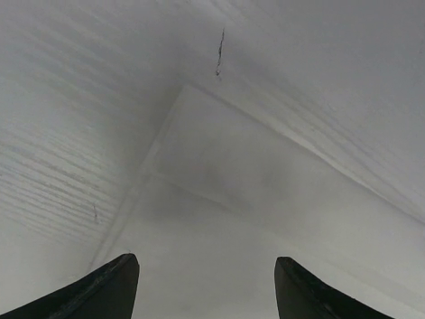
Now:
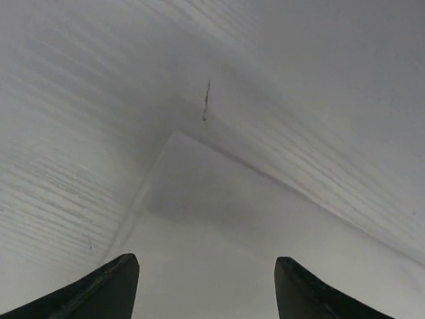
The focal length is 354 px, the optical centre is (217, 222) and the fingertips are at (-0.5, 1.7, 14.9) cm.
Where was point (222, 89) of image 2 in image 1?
[235, 42]
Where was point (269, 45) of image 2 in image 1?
out of view
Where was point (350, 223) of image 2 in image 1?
[370, 190]
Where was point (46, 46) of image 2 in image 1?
out of view
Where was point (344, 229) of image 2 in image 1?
[363, 197]
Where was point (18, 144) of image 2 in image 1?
[17, 101]
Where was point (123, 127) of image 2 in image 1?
[131, 82]
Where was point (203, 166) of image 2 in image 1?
[216, 126]
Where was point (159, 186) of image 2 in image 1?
[168, 148]
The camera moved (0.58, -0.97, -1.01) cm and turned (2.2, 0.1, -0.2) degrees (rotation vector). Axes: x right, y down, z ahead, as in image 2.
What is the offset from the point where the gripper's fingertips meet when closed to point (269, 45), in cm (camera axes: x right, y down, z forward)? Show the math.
Match in image 1: out of view, so can't triangulate
Depth by eye ≈ 14.8 cm
Right of the camera = (x − centre x) × depth / focal length = (269 − 217) × 14.8 / 354 = 2.2 cm
Down from the camera = (y − centre y) × depth / focal length = (45 − 222) × 14.8 / 354 = -7.4 cm
Offset = (right, down, depth) − fingertips = (2.2, -7.4, 14.8) − (-0.5, 1.7, 14.9) = (2.7, -9.1, -0.1) cm
Is that point where the fingertips would close? no
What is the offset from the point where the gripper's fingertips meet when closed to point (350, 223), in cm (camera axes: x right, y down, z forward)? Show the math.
Match in image 1: (370, 190)
Lens distortion: small
Corrected for the turn = (370, 190) rotated by (-2.2, -0.1, 0.2) degrees = (369, 204)
Disparity in x = 369 − 350 = 19 px
Pixels from centre = 369 − 217 = 152 px
Depth = (focal length × move right − pixels from centre × move ahead) / disparity = (354 × 0.58 − 152 × (-1.01)) / 19 = (205.32 − (-153.52)) / 19 = 358.84 / 19 = 18.9 cm
Right of the camera = (x − centre x) × depth / focal length = (350 − 217) × 18.9 / 354 = 7.1 cm
Down from the camera = (y − centre y) × depth / focal length = (223 − 222) × 18.9 / 354 = 0.1 cm
Offset = (right, down, depth) − fingertips = (7.1, 0.1, 18.9) − (-0.5, 1.7, 14.9) = (7.6, -1.6, 4.0) cm
Is that point where the fingertips would close? no
